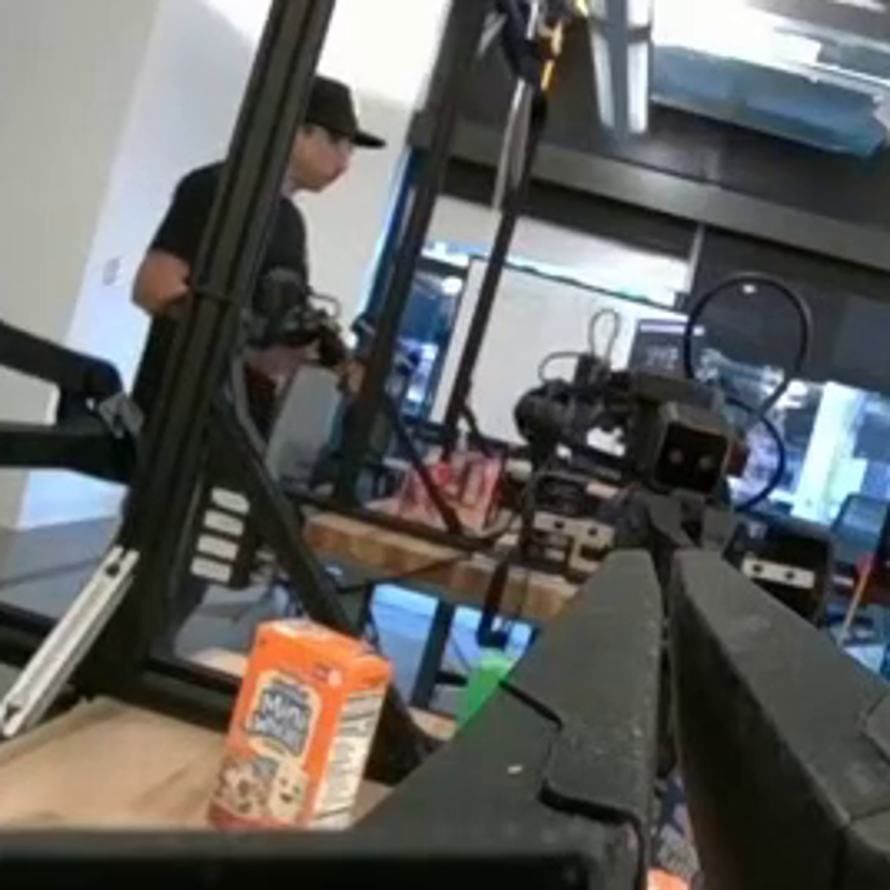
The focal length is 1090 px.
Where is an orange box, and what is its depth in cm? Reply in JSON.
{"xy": [310, 699], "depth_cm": 60.7}
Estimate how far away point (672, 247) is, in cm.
475.6
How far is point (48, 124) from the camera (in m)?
3.585
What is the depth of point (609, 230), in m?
4.779
